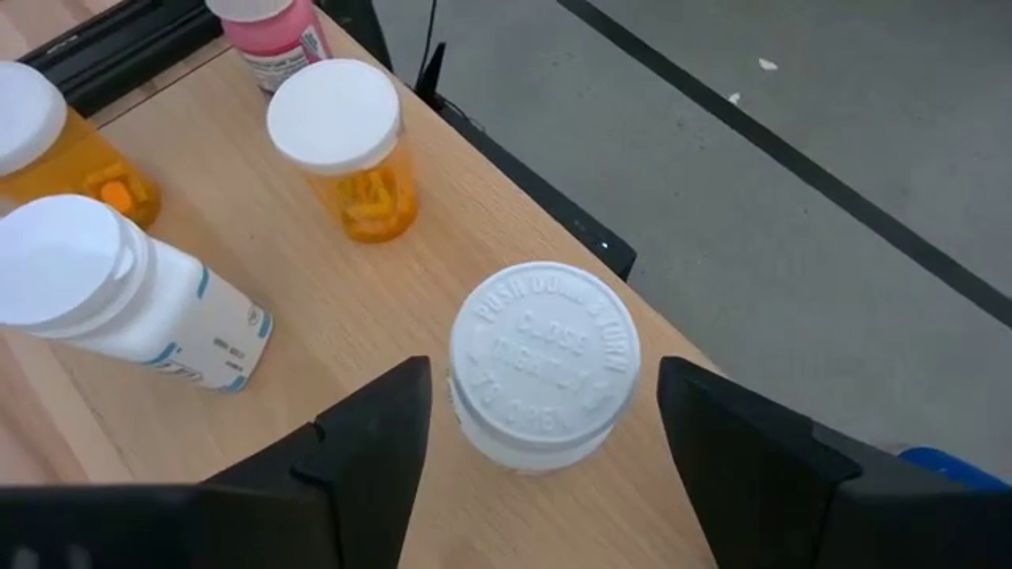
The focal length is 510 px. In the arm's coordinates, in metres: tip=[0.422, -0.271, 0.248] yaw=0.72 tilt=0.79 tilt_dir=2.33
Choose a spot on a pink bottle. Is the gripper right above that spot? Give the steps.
Pink bottle: pixel (272, 29)
Where the gripper would land: (551, 373)
Gap right in the image ~ -0.106 m
Gap up in the image ~ 0.155 m
Image right, in the arm's axes = (cos(yaw), sin(yaw)) = (cos(0.72), sin(0.72)) = (0.752, 0.659)
Image up, in the arm's axes = (-sin(yaw), cos(yaw)) = (-0.659, 0.752)
Move = gap right * image right + gap up * image up = -0.106 * (0.752, 0.659) + 0.155 * (-0.659, 0.752) = (-0.182, 0.047) m
Target = tip + move = (0.422, -0.271) + (-0.182, 0.047) = (0.240, -0.224) m
Length of the move = sqrt((-0.182)**2 + 0.047**2) = 0.188 m
Lined up (within 0.02 m)? 0.188 >= 0.02, so no
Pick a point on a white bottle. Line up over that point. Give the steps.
White bottle: pixel (106, 291)
Where the gripper would land: (551, 373)
Gap right in the image ~ -0.116 m
Gap up in the image ~ 0.027 m
Image right, in the arm's axes = (cos(yaw), sin(yaw)) = (cos(0.72), sin(0.72)) = (0.752, 0.659)
Image up, in the arm's axes = (-sin(yaw), cos(yaw)) = (-0.659, 0.752)
Move = gap right * image right + gap up * image up = -0.116 * (0.752, 0.659) + 0.027 * (-0.659, 0.752) = (-0.105, -0.056) m
Target = tip + move = (0.422, -0.271) + (-0.105, -0.056) = (0.317, -0.327) m
Length of the move = sqrt((-0.105)**2 + (-0.056)**2) = 0.119 m
Lined up to begin with (within 0.02 m)? 0.119 >= 0.02, so no
